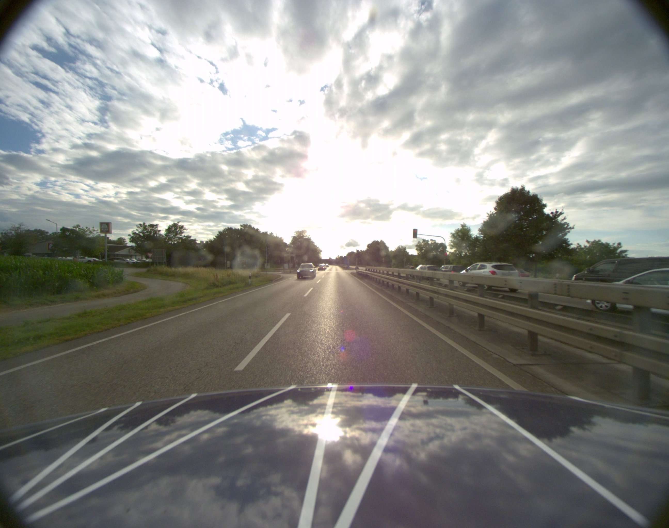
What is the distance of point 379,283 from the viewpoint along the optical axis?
1701 centimetres

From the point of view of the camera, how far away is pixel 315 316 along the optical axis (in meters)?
7.42

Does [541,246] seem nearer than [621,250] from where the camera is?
Yes

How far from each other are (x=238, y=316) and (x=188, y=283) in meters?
19.3

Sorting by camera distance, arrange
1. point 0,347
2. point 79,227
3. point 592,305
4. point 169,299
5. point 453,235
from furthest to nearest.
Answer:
point 79,227 > point 453,235 > point 169,299 > point 0,347 > point 592,305

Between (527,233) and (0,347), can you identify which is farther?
(527,233)

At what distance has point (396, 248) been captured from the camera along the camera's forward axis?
68.2 m

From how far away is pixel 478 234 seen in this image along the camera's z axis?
31544 millimetres

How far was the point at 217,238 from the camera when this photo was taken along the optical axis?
64120 mm

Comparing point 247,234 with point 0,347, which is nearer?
point 0,347

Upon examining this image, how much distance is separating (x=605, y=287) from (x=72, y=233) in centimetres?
7285

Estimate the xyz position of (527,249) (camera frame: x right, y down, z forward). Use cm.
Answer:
(2282, -203, 2795)

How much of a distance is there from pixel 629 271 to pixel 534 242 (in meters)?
21.0

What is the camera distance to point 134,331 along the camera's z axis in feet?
20.5

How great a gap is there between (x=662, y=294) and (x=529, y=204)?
29880 millimetres

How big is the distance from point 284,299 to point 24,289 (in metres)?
12.3

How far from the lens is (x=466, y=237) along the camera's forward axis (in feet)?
120

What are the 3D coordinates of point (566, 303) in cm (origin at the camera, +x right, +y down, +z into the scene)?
(293, 47, 298)

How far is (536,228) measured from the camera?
2886 cm

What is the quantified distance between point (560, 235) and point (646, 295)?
101ft

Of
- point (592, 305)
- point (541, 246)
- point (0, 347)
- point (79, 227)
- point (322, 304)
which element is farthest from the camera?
point (79, 227)

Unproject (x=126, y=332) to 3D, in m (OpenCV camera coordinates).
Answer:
(-5.46, 1.72, 6.13)

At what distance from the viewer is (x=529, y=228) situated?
30429 millimetres
